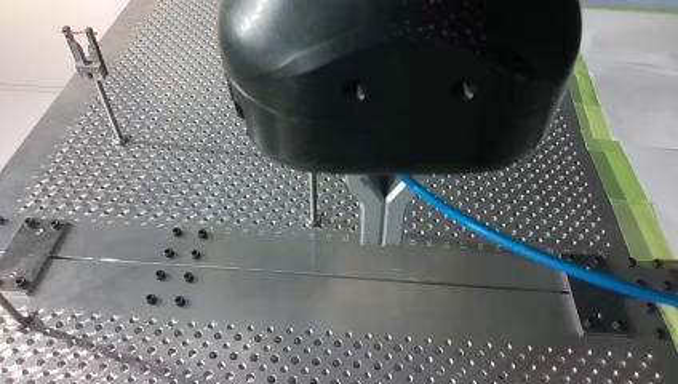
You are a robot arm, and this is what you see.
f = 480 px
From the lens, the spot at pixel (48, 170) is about 25.1 inches away.
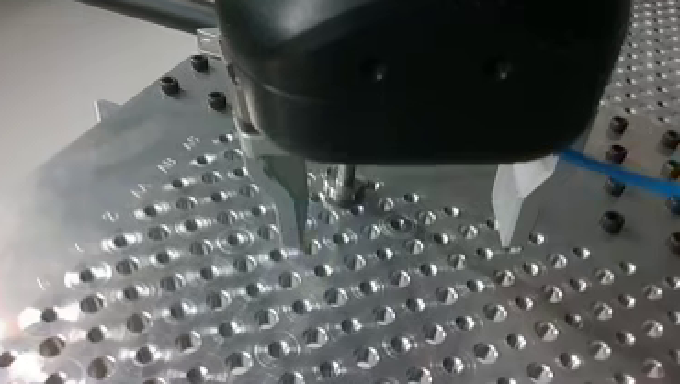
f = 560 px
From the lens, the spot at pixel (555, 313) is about 8.8 inches away.
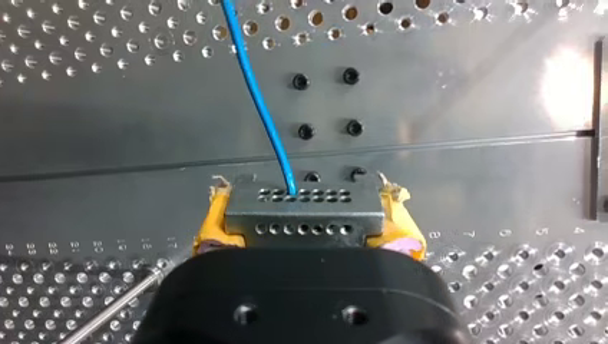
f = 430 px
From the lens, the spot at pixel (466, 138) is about 9.9 inches away.
